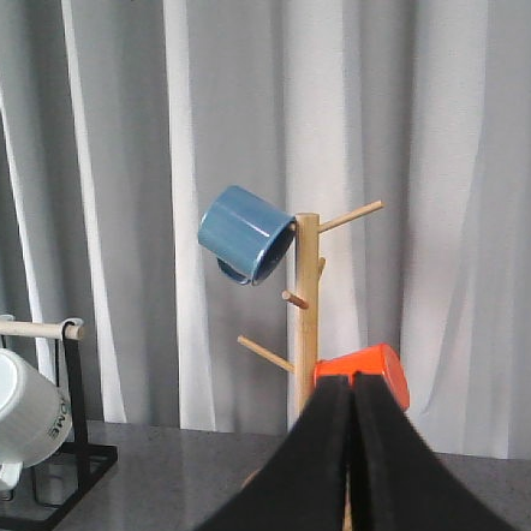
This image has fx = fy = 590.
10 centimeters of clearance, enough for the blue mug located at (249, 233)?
yep
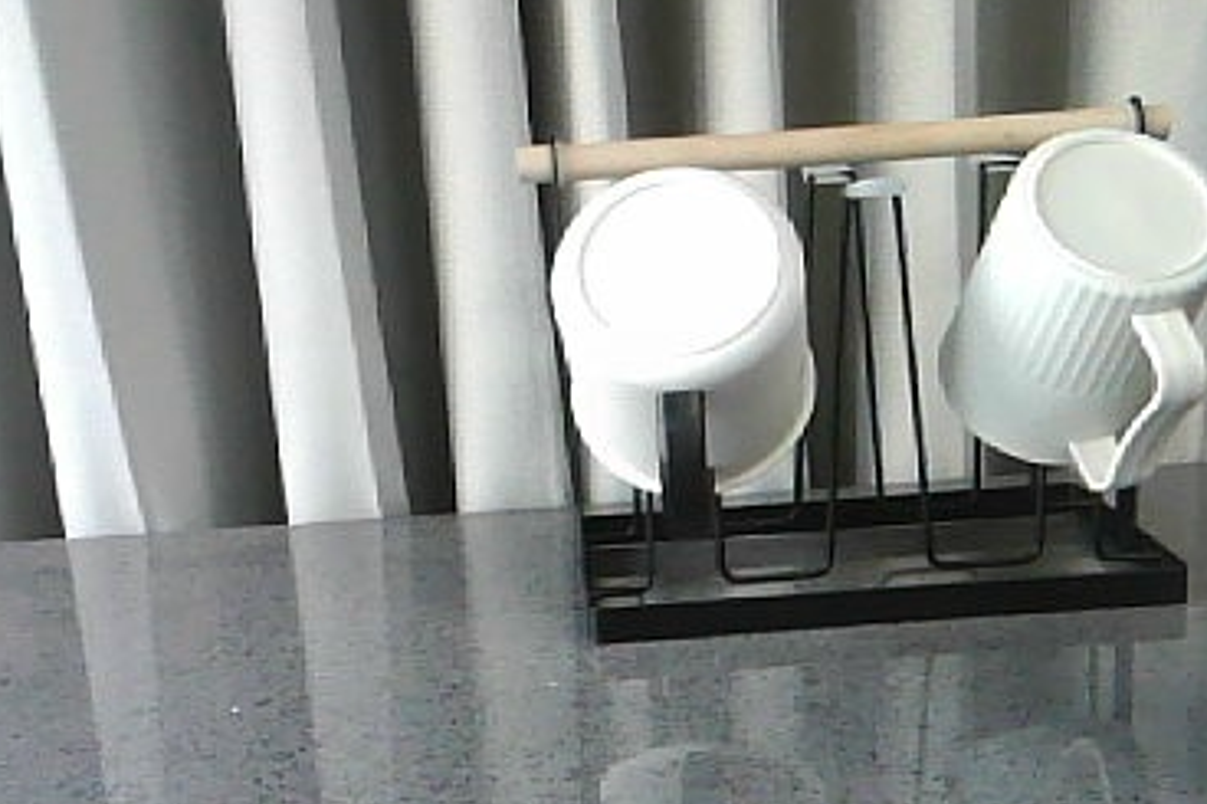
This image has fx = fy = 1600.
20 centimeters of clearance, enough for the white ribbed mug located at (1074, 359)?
yep
